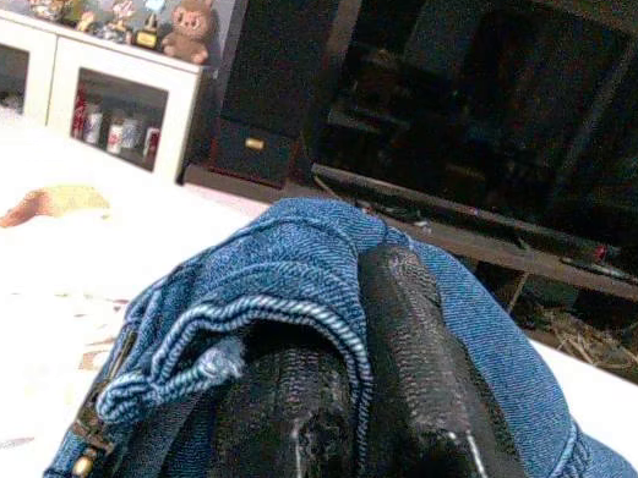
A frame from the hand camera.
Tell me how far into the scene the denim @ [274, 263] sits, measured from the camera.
Estimated at 0.070 m.
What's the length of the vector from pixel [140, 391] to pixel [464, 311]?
Around 0.072 m.
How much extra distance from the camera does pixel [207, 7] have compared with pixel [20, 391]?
By about 1.140 m.
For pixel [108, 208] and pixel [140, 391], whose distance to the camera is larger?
Pixel [108, 208] is the farther one.
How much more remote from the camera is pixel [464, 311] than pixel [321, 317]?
Pixel [464, 311] is 0.049 m farther back.
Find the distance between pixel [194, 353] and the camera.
Estimated at 0.066 m.
